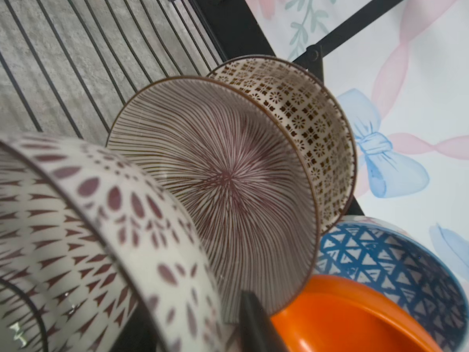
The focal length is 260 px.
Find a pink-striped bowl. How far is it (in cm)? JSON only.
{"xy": [221, 180], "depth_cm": 16.7}
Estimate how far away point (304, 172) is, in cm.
9.2
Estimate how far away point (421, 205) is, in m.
0.322
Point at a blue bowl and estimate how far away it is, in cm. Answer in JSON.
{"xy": [393, 262], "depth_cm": 21.8}
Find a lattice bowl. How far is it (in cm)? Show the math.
Location: (312, 114)
Endpoints: (247, 55), (350, 195)
Size in pixels = sqrt((350 - 247)**2 + (195 - 55)**2) = 174 px
Real size ~ 9.3 cm
Distance = focal length * real size / size in pixels = 260 * 9.3 / 174 = 13.9 cm
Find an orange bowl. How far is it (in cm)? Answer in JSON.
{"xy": [365, 336], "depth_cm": 15.2}
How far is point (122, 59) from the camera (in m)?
0.216
